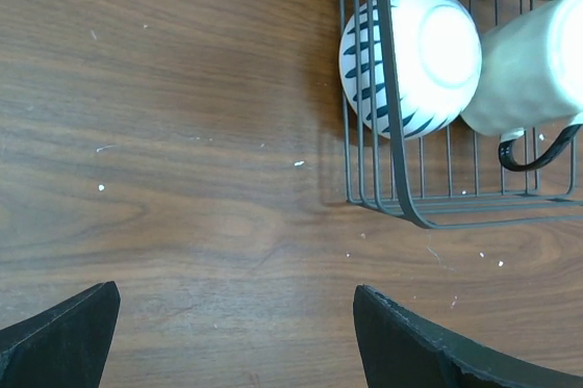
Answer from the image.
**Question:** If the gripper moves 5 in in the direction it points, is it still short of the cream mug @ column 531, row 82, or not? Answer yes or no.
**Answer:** Yes.

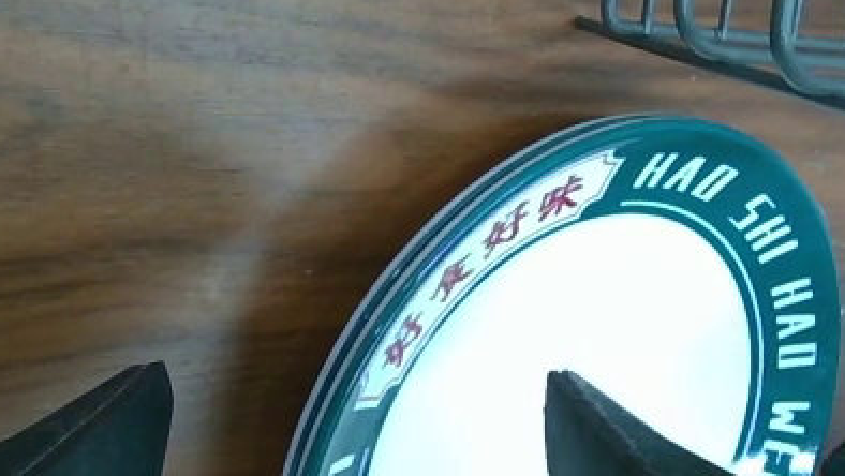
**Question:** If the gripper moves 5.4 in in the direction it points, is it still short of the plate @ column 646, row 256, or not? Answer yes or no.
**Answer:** No.

